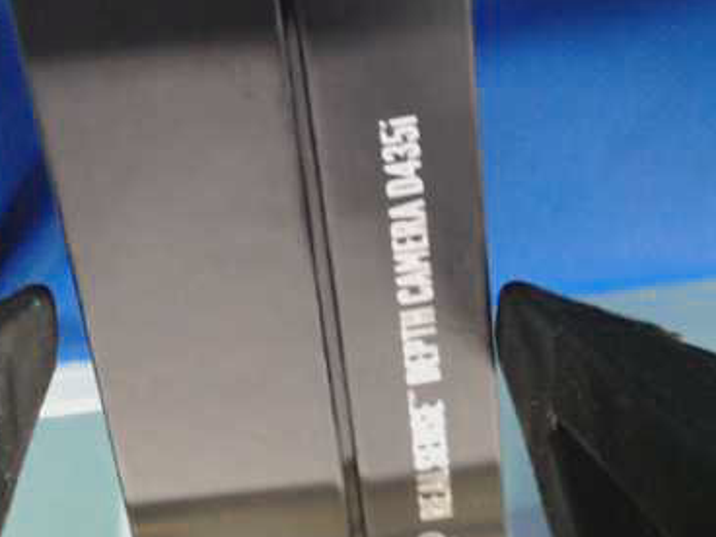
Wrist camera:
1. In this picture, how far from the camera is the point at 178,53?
14.2 centimeters
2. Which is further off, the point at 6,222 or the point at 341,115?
the point at 6,222
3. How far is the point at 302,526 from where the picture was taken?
17.8 centimeters
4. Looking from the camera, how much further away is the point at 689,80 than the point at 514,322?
10.1 centimeters
